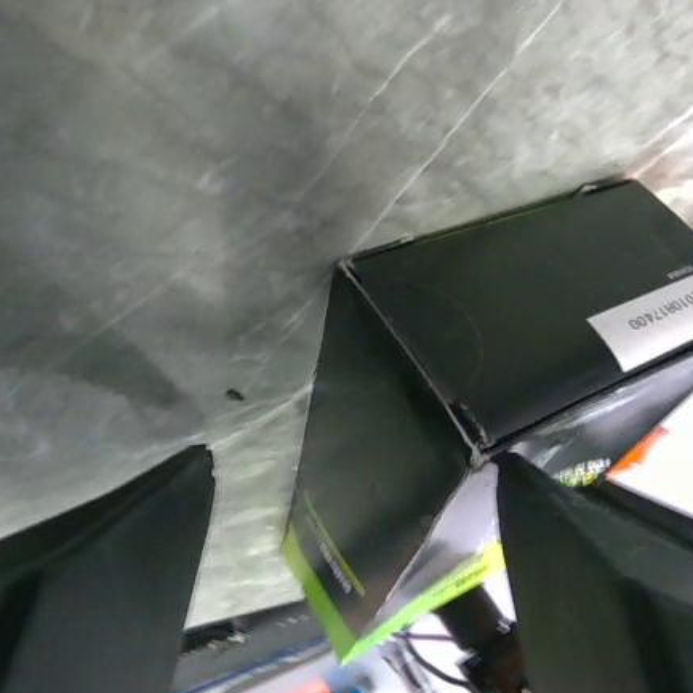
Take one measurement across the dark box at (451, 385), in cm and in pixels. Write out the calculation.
Real size ≈ 17.1 cm
Opposite edges: (286, 530), (660, 203)
Size in the image = √((660 − 286)² + (530 − 203)²) = 497 px
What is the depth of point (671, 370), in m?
0.145
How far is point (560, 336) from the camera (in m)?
0.134
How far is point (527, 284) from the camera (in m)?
0.142
